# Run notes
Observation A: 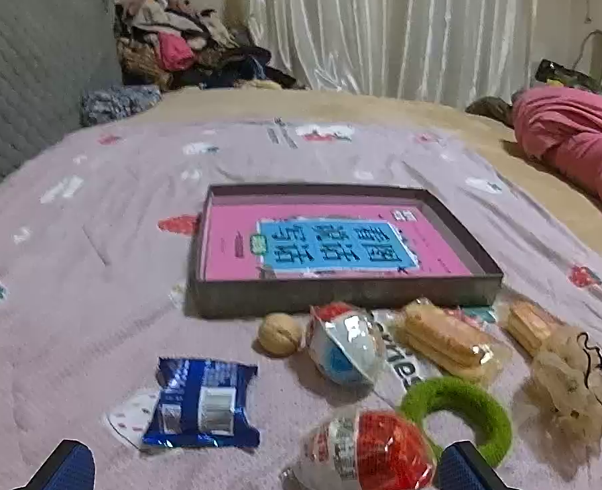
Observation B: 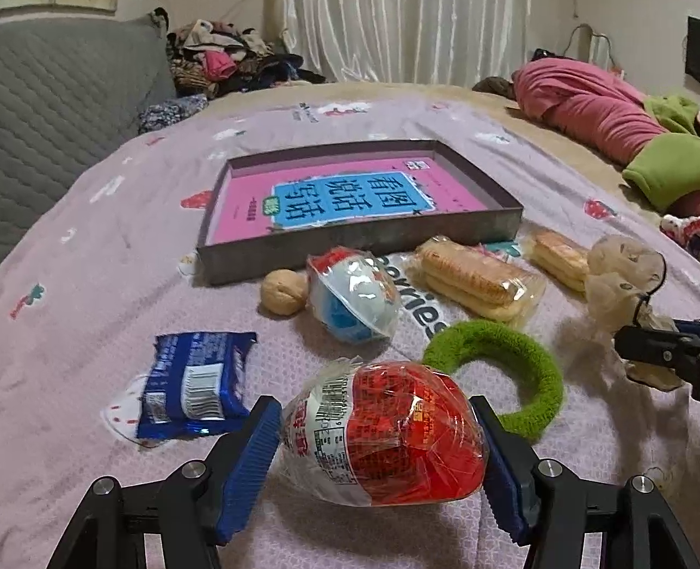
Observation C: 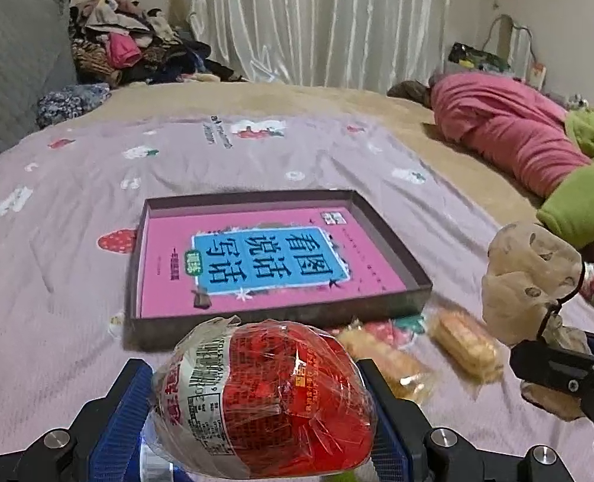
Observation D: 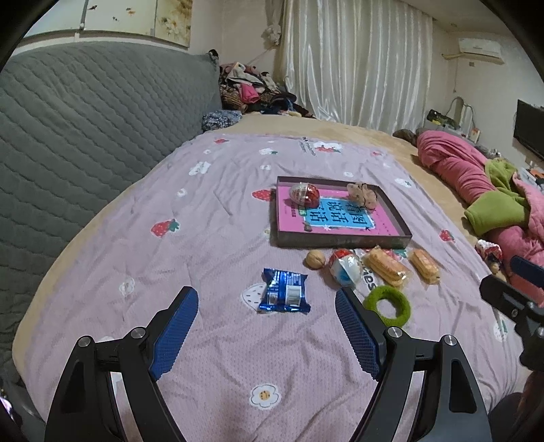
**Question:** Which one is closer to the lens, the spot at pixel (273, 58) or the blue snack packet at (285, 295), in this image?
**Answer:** blue snack packet at (285, 295)

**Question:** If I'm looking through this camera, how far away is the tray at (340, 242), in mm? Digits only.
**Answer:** 399

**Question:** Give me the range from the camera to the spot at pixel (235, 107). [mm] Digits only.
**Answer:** 1554

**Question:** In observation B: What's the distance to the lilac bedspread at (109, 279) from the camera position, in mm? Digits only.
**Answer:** 266

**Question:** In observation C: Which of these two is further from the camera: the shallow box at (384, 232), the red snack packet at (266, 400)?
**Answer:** shallow box

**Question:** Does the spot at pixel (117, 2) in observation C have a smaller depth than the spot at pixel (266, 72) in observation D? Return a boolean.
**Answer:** True

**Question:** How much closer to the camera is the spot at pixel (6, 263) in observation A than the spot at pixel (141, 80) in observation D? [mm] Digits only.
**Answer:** 162

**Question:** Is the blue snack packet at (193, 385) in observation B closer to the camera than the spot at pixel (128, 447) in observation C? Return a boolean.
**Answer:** False

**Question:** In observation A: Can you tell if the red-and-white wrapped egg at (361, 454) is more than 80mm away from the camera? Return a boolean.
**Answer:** True

